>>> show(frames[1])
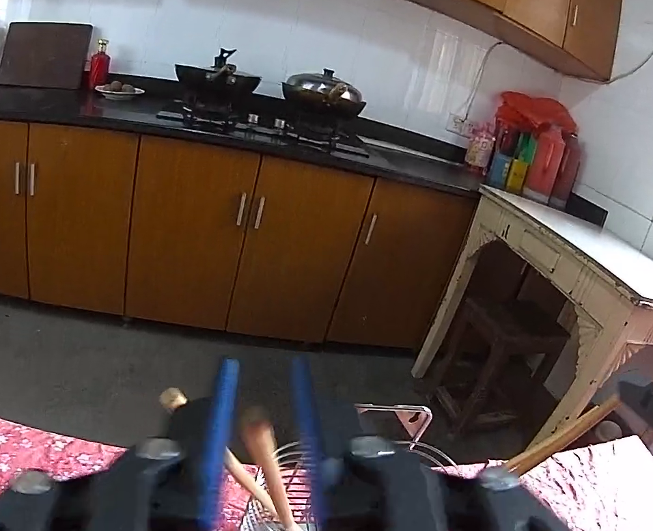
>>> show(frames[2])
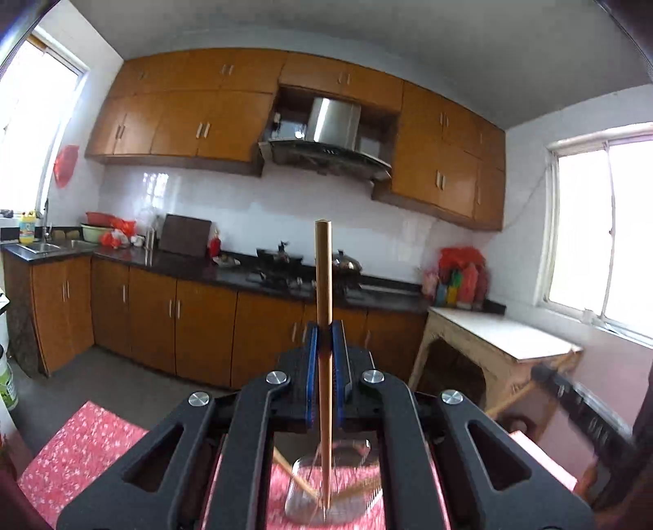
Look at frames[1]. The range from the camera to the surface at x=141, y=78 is 1.49 m.
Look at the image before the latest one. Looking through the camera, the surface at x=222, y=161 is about 1.21 m away.
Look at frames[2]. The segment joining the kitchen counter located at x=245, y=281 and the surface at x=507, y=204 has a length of 2.12 m.
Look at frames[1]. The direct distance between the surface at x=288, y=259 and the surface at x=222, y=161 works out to 0.39 m.
